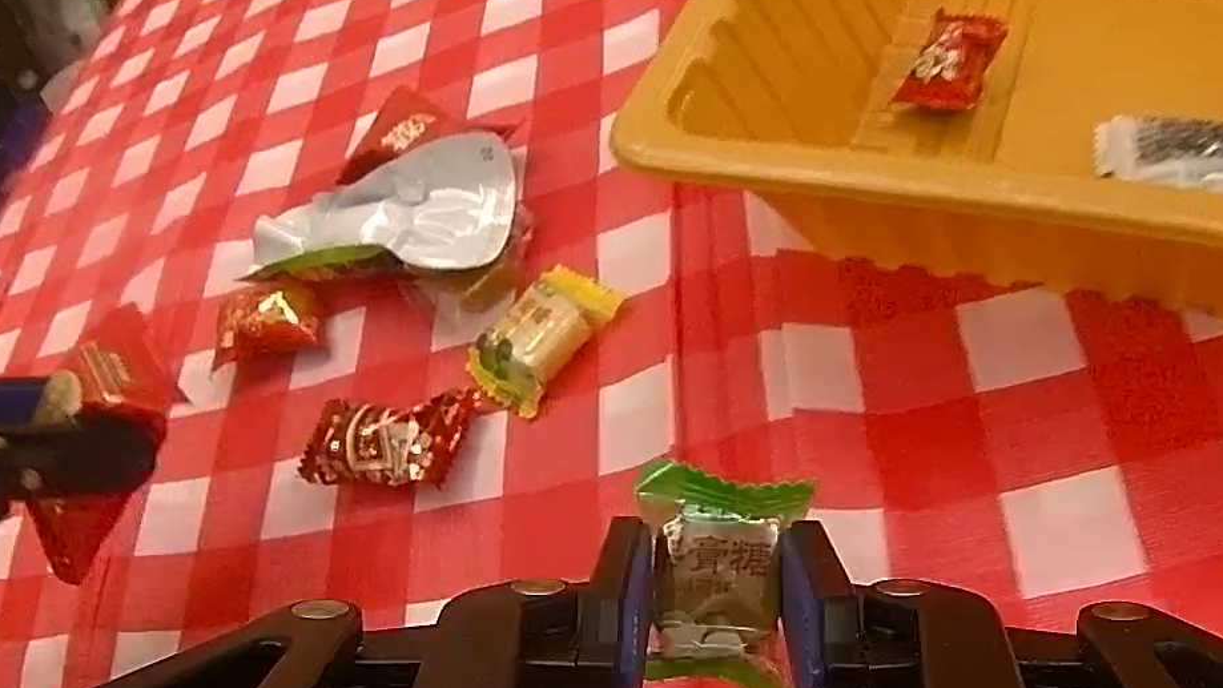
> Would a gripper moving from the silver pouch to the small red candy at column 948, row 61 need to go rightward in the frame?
yes
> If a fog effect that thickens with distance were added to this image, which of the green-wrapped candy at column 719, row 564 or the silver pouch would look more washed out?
the silver pouch
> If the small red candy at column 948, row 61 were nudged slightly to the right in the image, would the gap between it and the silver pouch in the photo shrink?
no
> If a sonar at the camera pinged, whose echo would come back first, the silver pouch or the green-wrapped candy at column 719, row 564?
the green-wrapped candy
